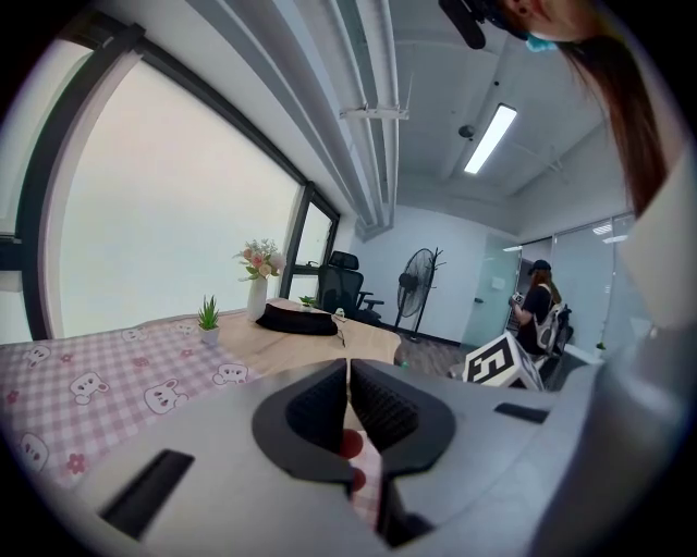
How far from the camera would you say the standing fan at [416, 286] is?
Judging by eye, the standing fan at [416, 286] is 1.74 m from the camera.

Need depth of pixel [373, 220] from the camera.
The picture puts pixel [373, 220] at a depth of 3.00 m.

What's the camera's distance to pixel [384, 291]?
Measured from the camera, pixel [384, 291] is 3.09 m away.

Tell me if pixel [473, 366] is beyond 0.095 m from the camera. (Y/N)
Y.

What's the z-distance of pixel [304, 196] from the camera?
The range from the camera to pixel [304, 196] is 1.49 m.

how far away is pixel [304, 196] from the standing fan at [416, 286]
From the standing fan at [416, 286] to pixel [304, 196] it is 1.52 m.

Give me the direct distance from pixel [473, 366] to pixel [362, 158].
Pixel [473, 366] and pixel [362, 158] are 1.60 m apart.

